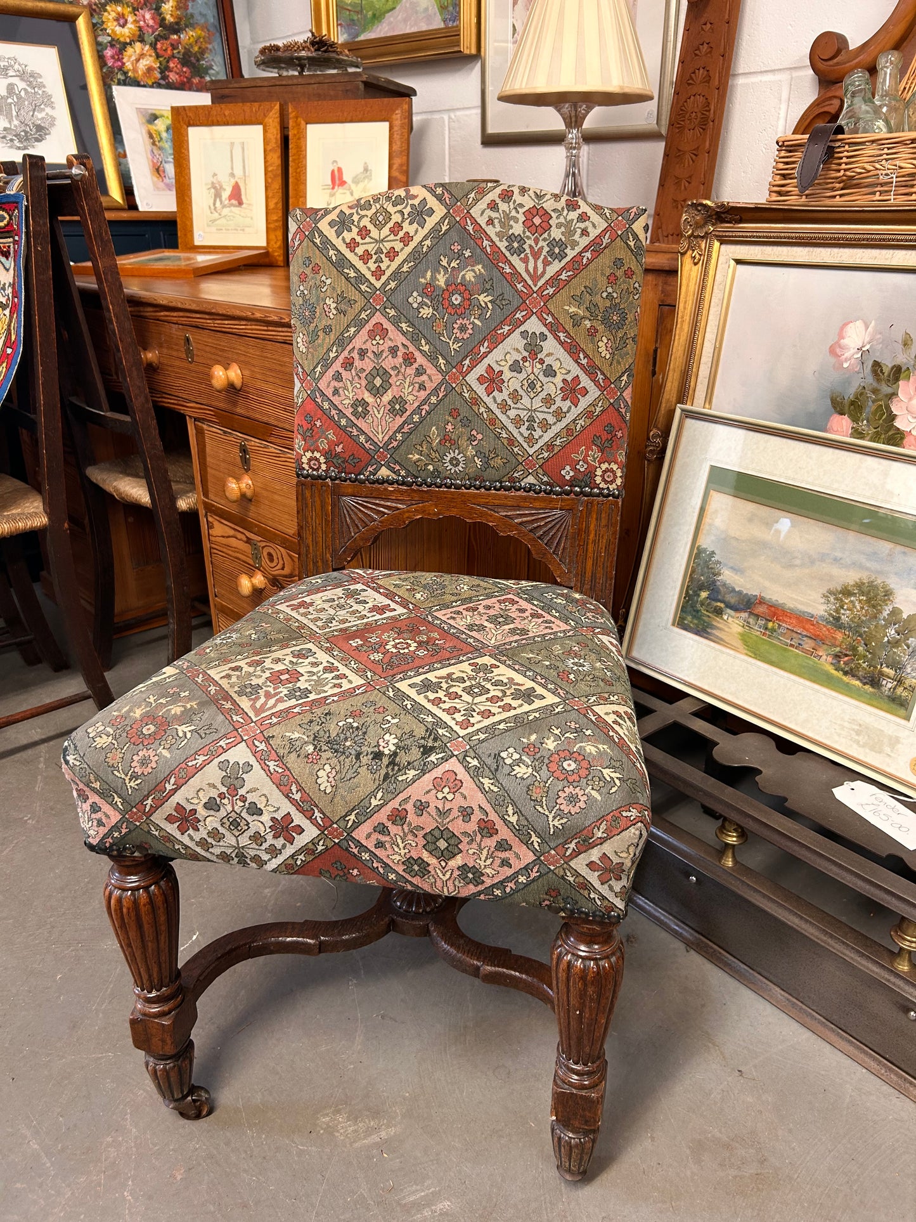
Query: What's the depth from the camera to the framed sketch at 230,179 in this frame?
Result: Roughly 235.8 centimetres from the viewpoint.
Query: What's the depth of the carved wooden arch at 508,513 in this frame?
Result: Roughly 157.9 centimetres from the viewpoint.
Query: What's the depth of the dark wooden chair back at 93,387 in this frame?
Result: Roughly 208.6 centimetres from the viewpoint.
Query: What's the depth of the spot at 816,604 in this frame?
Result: Roughly 164.8 centimetres from the viewpoint.
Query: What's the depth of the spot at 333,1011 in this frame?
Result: Roughly 159.0 centimetres from the viewpoint.
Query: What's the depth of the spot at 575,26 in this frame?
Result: Roughly 163.4 centimetres from the viewpoint.
